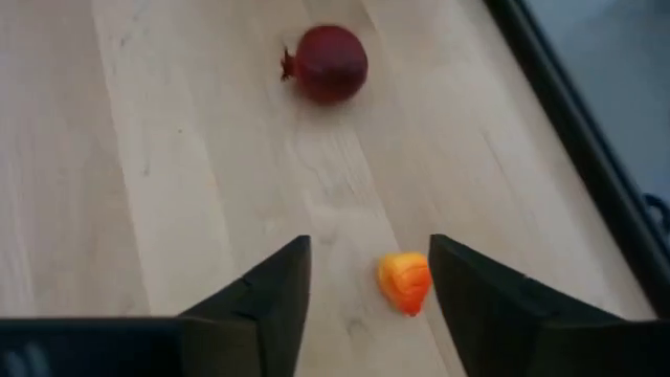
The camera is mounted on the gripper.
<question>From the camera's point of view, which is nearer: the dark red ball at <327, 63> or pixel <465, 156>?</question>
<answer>the dark red ball at <327, 63></answer>
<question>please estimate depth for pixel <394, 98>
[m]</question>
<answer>approx. 0.246 meters</answer>
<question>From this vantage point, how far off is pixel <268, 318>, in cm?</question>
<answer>approx. 6.2 centimeters</answer>
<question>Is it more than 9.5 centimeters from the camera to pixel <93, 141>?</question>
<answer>yes</answer>
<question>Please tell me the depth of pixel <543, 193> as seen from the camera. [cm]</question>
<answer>approx. 24.7 centimeters</answer>
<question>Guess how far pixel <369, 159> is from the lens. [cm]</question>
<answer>approx. 22.6 centimeters</answer>
